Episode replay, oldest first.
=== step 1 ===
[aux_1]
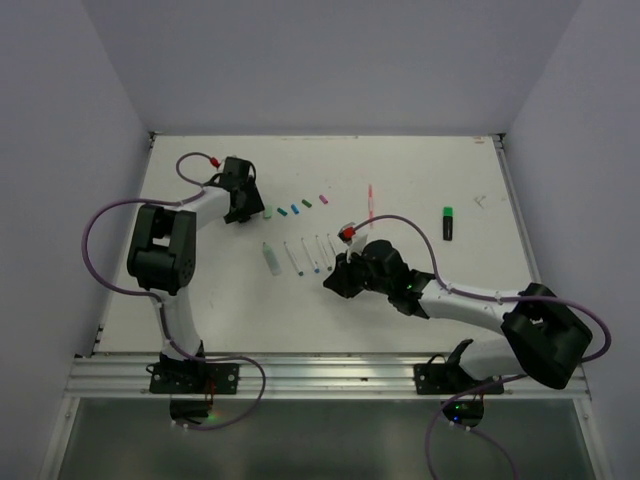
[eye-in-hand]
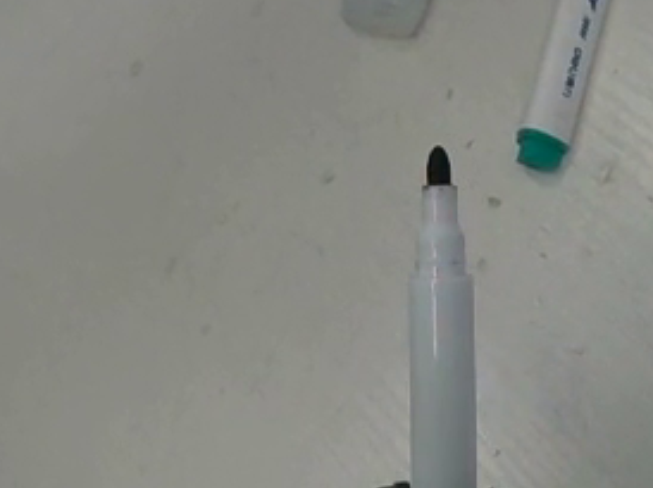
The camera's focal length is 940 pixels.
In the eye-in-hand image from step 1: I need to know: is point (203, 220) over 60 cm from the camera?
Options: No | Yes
No
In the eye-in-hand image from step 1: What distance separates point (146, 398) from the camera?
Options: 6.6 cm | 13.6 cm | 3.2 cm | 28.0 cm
28.0 cm
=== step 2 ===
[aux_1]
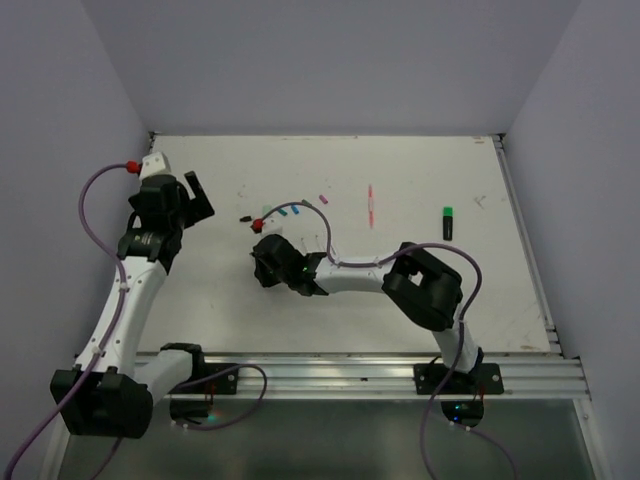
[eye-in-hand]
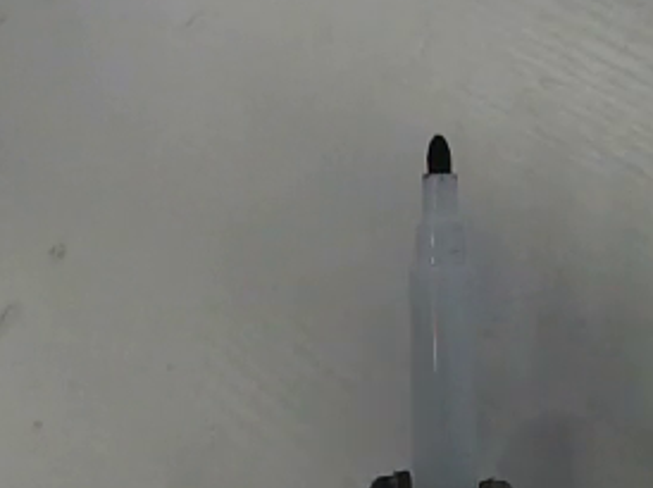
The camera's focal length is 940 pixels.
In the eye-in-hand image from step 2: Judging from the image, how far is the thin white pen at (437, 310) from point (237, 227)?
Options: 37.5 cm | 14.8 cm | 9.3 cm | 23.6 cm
9.3 cm
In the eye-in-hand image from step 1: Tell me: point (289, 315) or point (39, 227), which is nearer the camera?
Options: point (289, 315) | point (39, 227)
point (289, 315)
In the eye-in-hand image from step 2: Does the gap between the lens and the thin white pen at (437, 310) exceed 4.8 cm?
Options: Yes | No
Yes
